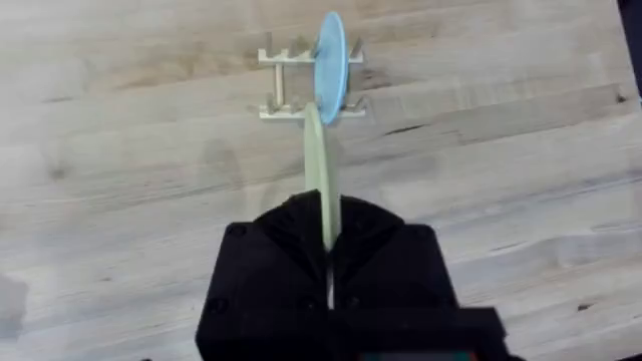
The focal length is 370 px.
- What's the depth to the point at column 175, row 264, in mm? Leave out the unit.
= 420
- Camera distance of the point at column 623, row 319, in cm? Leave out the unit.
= 48.5
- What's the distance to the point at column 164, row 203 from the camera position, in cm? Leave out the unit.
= 42.3
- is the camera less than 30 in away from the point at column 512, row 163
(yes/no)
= Yes
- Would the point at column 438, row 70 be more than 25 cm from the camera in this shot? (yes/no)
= Yes
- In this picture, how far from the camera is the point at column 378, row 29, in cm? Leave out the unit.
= 47.1
